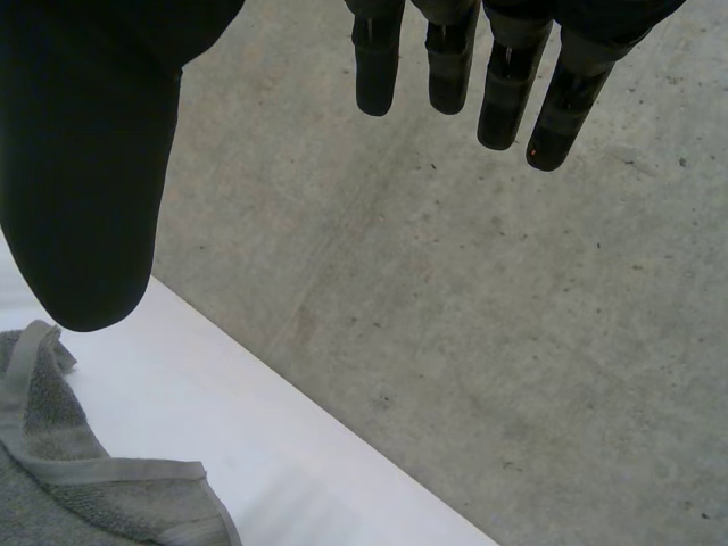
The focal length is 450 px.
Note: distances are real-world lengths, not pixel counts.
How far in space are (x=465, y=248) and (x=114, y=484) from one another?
525 millimetres

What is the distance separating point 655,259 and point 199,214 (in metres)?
0.732

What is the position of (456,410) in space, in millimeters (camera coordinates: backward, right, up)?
(-682, 147, -215)

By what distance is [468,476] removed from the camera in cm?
67.6

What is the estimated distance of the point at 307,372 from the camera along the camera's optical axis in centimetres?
75.1

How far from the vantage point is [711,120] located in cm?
59.2

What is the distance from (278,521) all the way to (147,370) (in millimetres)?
253

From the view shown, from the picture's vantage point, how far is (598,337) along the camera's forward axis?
628 mm

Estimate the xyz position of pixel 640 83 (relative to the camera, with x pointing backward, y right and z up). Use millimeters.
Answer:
(-615, 390, 258)

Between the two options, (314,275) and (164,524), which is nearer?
(164,524)

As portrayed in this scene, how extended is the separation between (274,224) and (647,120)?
58.1cm

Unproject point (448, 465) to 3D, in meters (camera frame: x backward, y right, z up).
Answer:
(-0.684, 0.136, -0.301)

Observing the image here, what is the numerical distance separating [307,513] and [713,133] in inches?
27.67

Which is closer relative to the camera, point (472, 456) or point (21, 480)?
point (21, 480)

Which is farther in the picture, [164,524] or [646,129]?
[646,129]

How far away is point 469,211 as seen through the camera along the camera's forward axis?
0.680 m

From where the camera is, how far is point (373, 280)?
2.366 ft

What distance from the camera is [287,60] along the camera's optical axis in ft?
2.516

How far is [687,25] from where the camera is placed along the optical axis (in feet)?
1.966

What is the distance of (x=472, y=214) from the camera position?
67.9 centimetres
